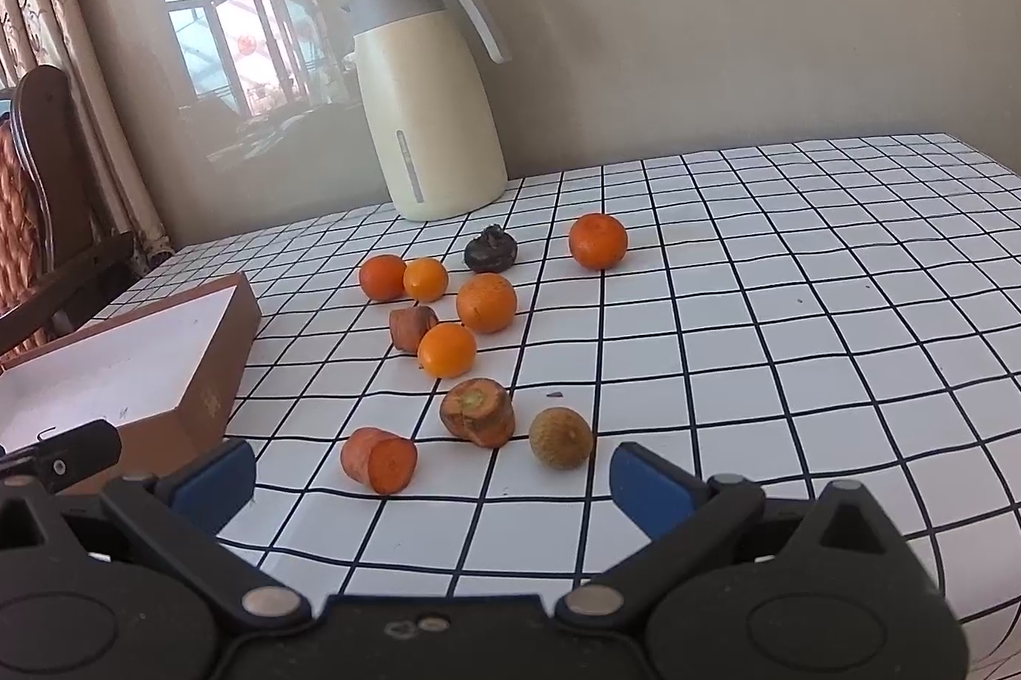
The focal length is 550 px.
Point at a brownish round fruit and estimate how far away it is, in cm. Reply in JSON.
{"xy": [560, 438], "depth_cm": 22.8}
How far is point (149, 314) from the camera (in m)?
0.480
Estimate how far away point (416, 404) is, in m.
0.315
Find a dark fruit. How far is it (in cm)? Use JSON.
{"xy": [491, 249], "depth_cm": 42.8}
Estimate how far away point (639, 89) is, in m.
0.576
